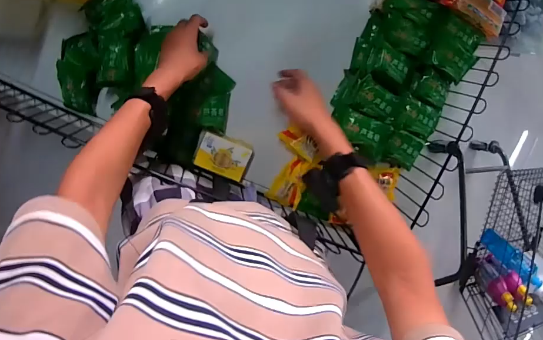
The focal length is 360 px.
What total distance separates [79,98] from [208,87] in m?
0.246

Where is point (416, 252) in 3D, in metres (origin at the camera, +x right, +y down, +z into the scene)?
(0.161, 0.093, 0.377)

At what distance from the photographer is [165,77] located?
0.482 m

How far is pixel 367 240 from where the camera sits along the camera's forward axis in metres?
0.430

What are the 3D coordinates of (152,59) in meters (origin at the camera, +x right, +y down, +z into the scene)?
(-0.214, -0.194, 0.597)

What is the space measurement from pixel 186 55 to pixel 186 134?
0.575 feet

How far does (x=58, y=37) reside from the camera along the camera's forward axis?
0.561 metres

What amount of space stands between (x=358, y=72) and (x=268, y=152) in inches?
13.02

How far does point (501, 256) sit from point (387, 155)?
0.719 metres

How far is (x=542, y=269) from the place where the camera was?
1.189m

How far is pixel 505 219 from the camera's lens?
3.598 ft

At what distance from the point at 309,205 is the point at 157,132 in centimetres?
35.0

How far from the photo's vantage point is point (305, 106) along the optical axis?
53.1 centimetres

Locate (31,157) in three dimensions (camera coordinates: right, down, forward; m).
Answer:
(-0.949, -0.052, 1.191)

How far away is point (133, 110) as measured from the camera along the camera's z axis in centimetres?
41.0

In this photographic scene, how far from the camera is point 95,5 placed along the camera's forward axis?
54.1 cm

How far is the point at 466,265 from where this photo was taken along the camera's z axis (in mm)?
1208

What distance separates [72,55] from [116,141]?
1.081 ft
